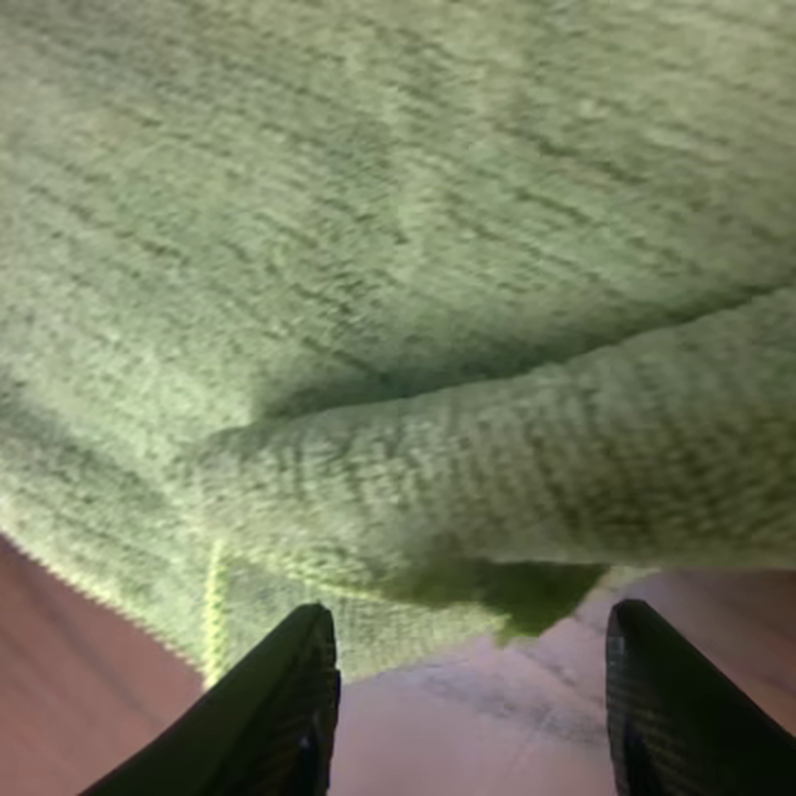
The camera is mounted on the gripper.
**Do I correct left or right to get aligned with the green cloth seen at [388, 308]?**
It's left for the green cloth.

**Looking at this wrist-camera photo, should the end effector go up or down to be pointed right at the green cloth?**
Shift up, then it points at the green cloth.

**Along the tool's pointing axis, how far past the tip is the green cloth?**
Around 49 mm forward.

